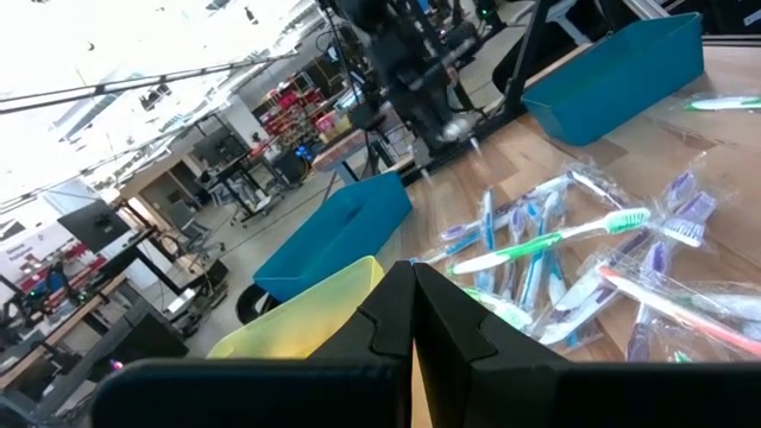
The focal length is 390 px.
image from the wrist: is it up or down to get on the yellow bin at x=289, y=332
down

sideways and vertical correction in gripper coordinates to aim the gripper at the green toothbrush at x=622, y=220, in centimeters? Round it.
19 cm right / 6 cm down

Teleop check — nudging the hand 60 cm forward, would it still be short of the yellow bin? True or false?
false

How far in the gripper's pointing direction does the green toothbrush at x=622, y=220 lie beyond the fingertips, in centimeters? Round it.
about 20 cm

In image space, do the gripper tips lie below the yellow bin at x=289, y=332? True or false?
false

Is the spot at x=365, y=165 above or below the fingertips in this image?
above

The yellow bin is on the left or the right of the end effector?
left

